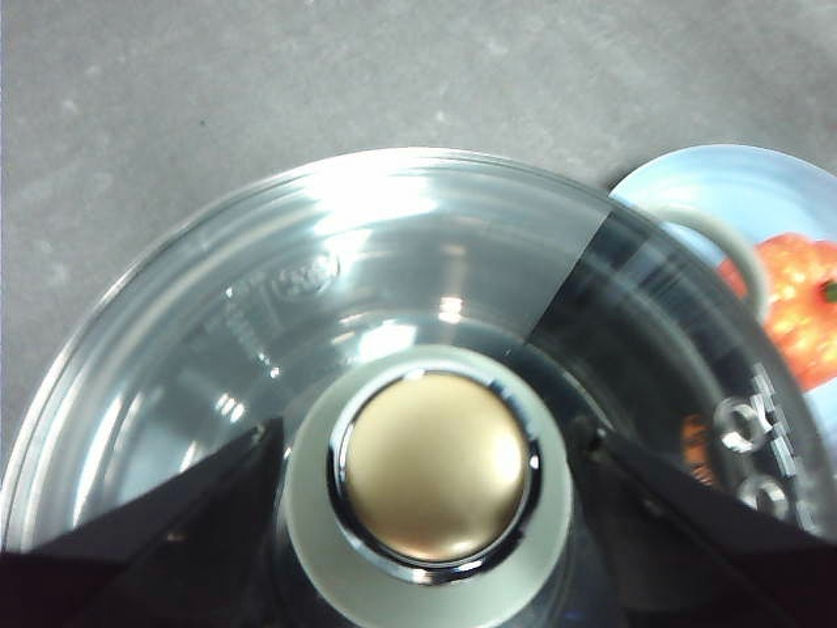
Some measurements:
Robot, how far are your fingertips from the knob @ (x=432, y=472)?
0.9 cm
